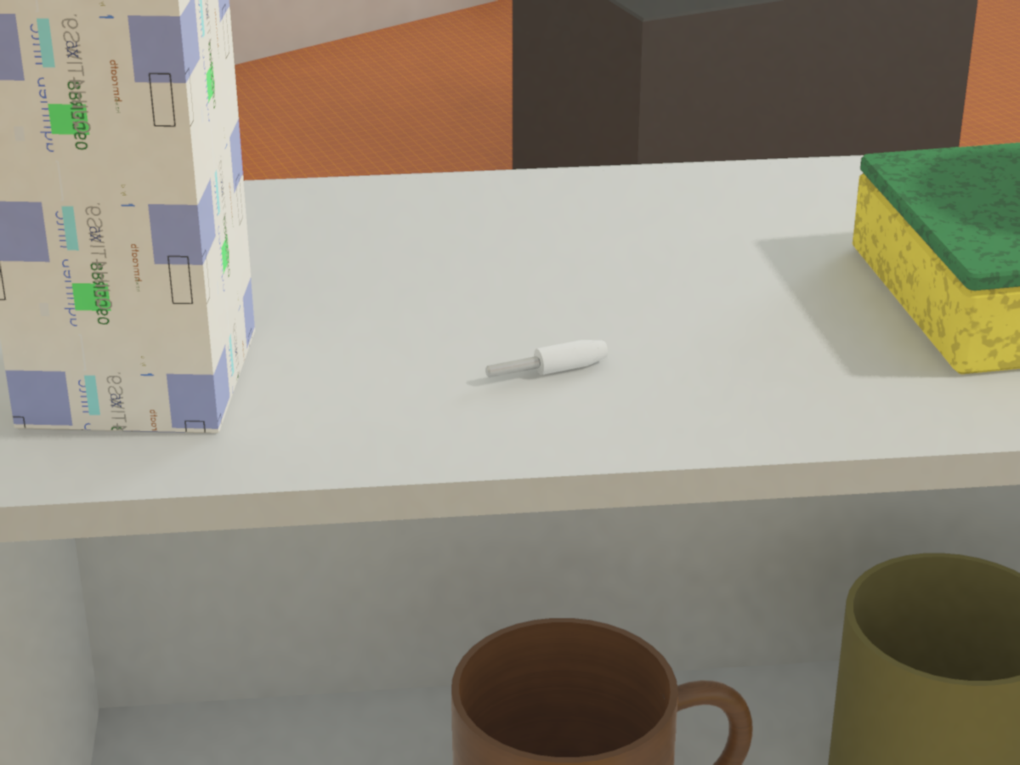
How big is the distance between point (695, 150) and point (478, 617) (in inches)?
91.81

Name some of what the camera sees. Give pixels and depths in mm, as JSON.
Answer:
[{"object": "plug", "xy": [554, 359], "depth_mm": 590}]

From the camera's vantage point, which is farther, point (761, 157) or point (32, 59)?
point (761, 157)

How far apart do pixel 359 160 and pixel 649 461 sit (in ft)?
10.621

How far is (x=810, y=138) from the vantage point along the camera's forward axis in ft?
10.458

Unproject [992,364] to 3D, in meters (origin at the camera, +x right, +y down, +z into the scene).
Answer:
(0.155, -0.006, 0.592)

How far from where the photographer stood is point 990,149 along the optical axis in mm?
663

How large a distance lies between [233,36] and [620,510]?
11.596 ft

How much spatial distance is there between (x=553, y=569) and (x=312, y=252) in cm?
22.7

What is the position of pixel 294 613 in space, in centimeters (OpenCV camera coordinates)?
(-9.7, 10.4, 83.2)

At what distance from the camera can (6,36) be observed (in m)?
0.502

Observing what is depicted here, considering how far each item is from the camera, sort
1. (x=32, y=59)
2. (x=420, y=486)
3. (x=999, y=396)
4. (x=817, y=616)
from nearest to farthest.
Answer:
(x=32, y=59) < (x=420, y=486) < (x=999, y=396) < (x=817, y=616)

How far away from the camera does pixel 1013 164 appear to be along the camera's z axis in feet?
2.134

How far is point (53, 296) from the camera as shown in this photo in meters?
0.541

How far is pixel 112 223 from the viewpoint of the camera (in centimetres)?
52.8

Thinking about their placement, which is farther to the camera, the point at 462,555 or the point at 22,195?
the point at 462,555

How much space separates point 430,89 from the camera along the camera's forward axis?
160.56 inches

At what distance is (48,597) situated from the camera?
727mm
